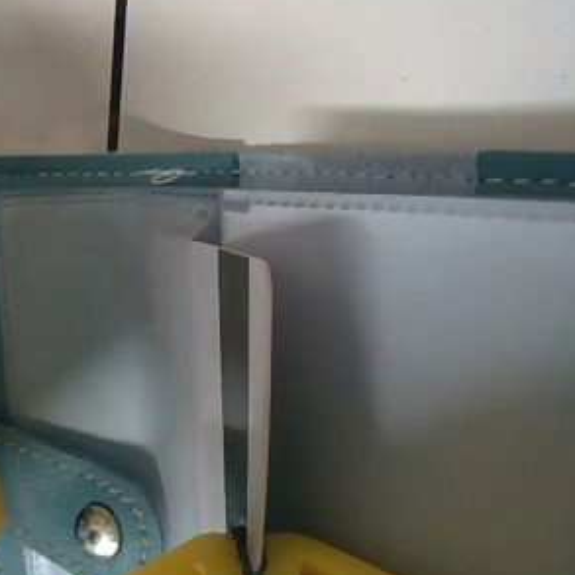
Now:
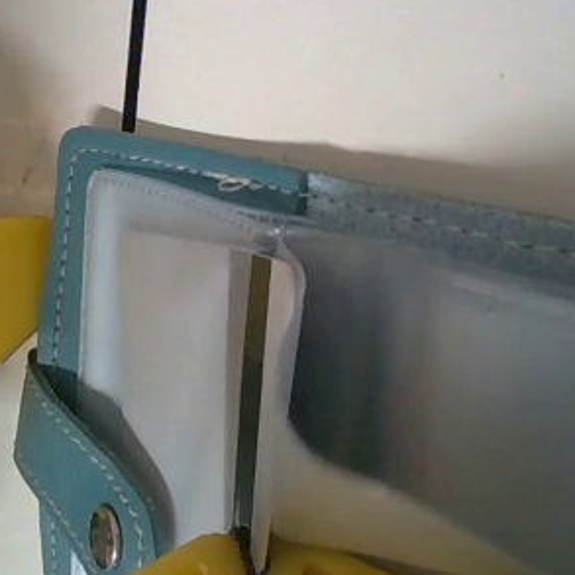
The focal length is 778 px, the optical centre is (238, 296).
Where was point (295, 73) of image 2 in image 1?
[245, 84]
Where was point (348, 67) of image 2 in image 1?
[287, 77]
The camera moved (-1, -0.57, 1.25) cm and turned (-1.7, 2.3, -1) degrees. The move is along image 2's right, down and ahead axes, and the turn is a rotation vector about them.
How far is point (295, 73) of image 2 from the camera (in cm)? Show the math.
Match in image 1: (245, 84)
Lens distortion: small
With the camera's turn undone = (245, 84) rotated by (1.7, -2.3, 1) degrees = (218, 59)
Shift in x = 218 - 295 = -77 px
Pixels from centre = 218 - 238 = -20 px
Depth = (focal length × move right - pixels from centre × move ahead) / shift = (778 × (-1) - (-20) × 1.25) / (-77) = (-778 - (-25)) / (-77) = -753 / (-77) = 9.8 cm
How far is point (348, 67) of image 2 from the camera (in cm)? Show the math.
Match in image 1: (287, 77)
Lens distortion: small
With the camera's turn undone = (287, 77) rotated by (1.7, -2.3, 1) degrees = (260, 53)
Shift in x = 260 - 348 = -88 px
Pixels from centre = 260 - 238 = 22 px
Depth = (focal length × move right - pixels from centre × move ahead) / shift = (778 × (-1) - 22 × 1.25) / (-88) = (-778 - 27.5) / (-88) = -805.5 / (-88) = 9.2 cm
